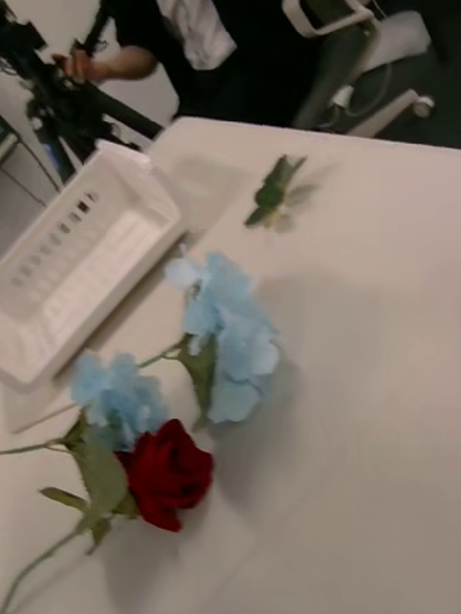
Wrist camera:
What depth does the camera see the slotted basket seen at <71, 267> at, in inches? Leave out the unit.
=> 38.4
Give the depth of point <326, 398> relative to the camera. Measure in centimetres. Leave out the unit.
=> 45.7
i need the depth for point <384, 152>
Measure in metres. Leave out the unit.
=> 0.618
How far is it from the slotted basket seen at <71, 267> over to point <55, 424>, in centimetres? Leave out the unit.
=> 35.2
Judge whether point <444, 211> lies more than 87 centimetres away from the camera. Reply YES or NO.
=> NO.
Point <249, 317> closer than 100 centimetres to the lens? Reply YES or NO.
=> YES.
